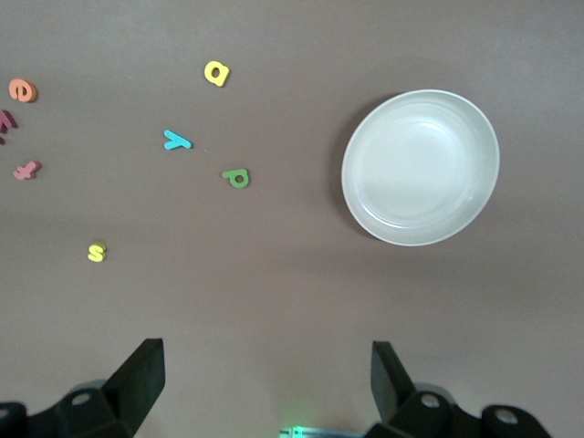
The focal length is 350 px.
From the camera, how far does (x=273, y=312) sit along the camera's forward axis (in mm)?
534

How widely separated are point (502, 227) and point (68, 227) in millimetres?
605

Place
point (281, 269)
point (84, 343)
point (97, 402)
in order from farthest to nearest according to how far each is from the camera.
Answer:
point (84, 343), point (281, 269), point (97, 402)

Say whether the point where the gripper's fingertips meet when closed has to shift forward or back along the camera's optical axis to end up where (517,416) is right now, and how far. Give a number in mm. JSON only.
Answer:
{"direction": "back", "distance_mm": 70}

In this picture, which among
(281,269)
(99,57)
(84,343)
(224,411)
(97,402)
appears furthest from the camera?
(224,411)

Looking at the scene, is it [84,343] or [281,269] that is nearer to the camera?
[281,269]

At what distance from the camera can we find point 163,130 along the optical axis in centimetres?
44.4

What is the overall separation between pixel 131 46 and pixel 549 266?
0.639 metres

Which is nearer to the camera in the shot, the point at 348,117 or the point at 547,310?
the point at 348,117

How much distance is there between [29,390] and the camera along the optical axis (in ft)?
1.881

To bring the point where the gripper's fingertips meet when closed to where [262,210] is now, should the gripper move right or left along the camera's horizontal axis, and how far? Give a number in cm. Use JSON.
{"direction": "left", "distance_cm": 3.2}

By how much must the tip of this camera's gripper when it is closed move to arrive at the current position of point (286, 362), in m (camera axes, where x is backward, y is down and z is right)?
(-0.401, 0.169, -0.002)

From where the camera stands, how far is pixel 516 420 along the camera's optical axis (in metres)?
0.093

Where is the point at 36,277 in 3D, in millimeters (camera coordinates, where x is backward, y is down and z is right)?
(-508, 83, -374)

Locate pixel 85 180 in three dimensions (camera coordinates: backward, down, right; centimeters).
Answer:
(-46.3, -5.3, -27.6)

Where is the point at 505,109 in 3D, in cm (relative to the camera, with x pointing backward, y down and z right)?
(-44.2, -14.1, 26.7)

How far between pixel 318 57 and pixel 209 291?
1.151 ft

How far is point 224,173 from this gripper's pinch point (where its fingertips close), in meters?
0.327

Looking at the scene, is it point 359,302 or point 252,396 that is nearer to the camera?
point 359,302

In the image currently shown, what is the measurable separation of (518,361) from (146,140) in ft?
2.161

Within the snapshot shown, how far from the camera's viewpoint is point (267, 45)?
41.4 centimetres

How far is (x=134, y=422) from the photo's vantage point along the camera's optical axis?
120 millimetres

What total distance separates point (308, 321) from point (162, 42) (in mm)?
425

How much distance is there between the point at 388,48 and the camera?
1.368 ft

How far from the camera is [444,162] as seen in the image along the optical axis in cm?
45.9

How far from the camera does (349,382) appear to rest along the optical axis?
1.905ft
